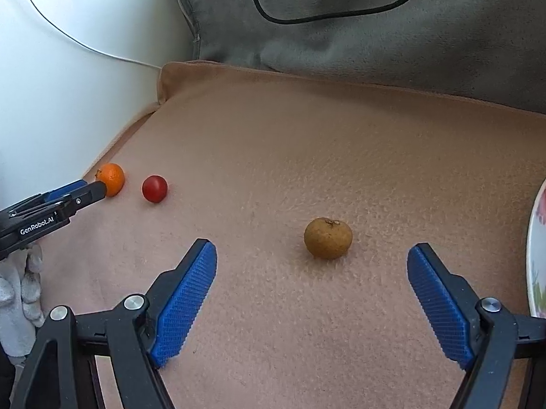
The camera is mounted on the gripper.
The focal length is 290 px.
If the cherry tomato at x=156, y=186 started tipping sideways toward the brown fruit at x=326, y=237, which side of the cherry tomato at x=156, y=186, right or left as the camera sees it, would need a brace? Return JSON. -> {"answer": "right"}
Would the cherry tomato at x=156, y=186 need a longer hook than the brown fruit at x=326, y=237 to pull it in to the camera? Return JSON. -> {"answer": "yes"}
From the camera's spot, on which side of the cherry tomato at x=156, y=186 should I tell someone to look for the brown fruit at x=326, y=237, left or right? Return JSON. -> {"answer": "right"}
